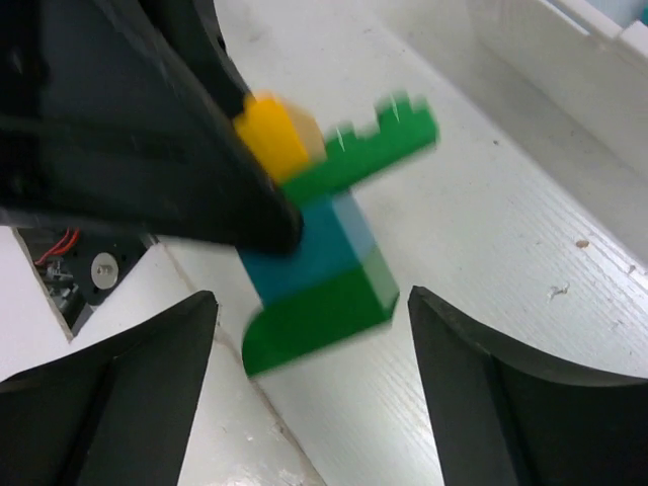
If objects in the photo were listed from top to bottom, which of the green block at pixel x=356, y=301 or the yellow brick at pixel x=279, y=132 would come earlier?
the yellow brick
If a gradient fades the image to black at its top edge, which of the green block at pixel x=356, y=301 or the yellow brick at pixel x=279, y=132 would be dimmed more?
the yellow brick
